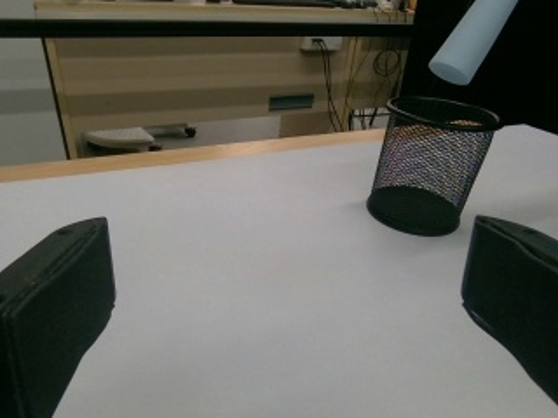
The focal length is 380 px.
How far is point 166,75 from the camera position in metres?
1.351

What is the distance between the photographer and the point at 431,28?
1.436 m

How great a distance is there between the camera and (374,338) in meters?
0.229

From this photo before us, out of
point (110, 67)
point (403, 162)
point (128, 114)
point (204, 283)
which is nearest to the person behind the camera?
point (204, 283)

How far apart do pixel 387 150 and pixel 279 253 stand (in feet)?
0.434

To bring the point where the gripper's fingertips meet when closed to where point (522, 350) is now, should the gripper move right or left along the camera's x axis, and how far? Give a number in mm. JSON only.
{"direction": "right", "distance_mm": 50}

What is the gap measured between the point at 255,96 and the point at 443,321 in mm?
1424

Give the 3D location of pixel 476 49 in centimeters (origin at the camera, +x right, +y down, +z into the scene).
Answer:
(13.4, -10.9, 26.8)

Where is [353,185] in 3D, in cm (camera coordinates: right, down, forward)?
(7.8, -2.5, 41.1)

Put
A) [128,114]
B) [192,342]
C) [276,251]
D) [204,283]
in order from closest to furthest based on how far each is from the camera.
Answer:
1. [192,342]
2. [204,283]
3. [276,251]
4. [128,114]

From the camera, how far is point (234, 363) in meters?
0.204

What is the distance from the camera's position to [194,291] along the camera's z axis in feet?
0.817

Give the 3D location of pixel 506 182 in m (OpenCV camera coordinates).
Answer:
(0.256, -0.031, 0.450)

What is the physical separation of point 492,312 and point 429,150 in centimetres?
23.8

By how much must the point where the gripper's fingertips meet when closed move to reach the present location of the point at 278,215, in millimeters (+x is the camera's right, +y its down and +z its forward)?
(-1, -2, 231)

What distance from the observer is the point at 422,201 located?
325 mm

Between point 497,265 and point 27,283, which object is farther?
point 497,265

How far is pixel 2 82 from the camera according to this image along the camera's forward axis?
1.096 m

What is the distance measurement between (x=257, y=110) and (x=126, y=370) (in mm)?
1480

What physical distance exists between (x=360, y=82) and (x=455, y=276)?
1.527 meters

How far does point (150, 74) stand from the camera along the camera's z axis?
1321 millimetres

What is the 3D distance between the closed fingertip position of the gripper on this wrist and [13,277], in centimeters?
7.0

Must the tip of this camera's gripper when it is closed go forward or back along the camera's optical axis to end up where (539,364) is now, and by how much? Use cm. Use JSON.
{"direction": "back", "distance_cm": 3.5}

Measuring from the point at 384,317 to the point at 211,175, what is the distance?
0.780ft

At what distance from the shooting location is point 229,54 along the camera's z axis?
1.414 meters

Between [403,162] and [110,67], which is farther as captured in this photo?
[110,67]

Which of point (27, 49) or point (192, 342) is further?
point (27, 49)
